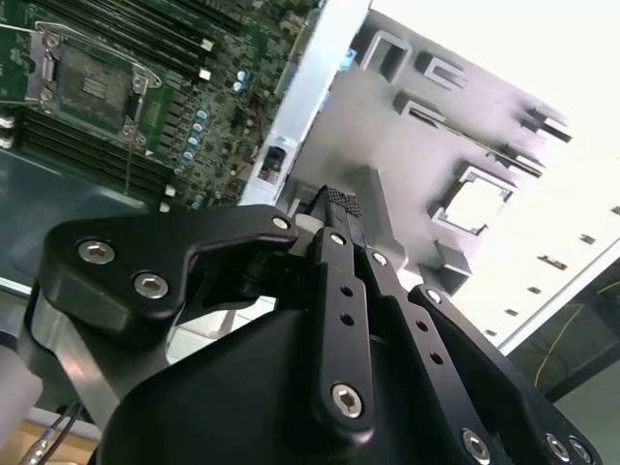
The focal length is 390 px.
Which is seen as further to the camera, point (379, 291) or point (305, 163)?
point (305, 163)

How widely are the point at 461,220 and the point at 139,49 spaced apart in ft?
1.069

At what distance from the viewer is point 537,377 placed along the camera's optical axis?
1.699 m

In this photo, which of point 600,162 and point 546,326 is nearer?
point 600,162

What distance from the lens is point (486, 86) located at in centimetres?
32.4

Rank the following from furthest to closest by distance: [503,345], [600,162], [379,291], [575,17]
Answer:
[503,345]
[600,162]
[575,17]
[379,291]

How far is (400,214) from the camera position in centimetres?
39.1

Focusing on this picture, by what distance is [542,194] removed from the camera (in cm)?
38.0

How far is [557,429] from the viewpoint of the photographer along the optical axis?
86 millimetres

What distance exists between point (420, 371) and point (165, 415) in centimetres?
5.2

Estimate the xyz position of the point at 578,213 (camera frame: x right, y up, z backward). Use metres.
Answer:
(0.278, 0.017, -0.390)

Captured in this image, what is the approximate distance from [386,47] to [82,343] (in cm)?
29.9

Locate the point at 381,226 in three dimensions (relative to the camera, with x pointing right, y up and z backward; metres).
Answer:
(0.052, 0.003, -0.276)

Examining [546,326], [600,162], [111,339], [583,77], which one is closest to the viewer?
[111,339]

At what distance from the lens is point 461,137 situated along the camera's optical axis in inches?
13.67

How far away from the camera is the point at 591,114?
1.111ft

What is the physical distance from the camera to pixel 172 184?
359 millimetres

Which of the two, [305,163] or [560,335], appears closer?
[305,163]

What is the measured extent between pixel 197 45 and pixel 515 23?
0.255 metres

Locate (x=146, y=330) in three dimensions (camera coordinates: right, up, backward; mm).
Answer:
(-29, -18, -68)

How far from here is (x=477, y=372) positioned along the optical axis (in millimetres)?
102

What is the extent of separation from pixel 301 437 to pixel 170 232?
0.053 metres

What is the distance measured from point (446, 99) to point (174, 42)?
230 mm
